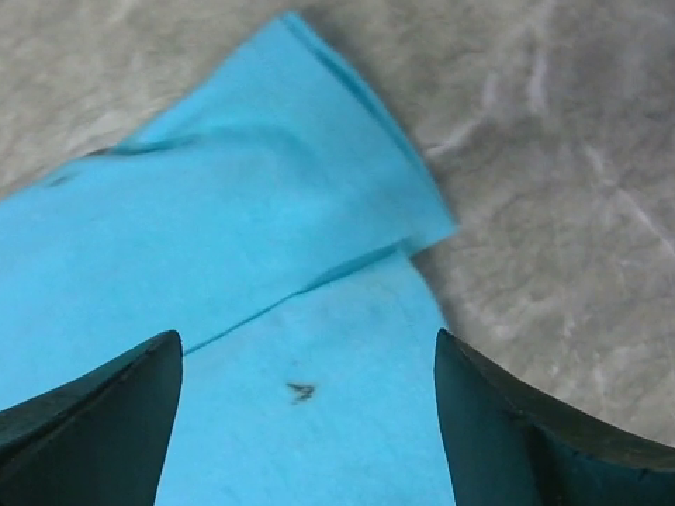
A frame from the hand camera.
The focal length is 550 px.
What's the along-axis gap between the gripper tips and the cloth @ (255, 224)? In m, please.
Around 0.071 m forward.

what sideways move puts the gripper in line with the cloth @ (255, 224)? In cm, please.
Probably 2.2 cm to the left.

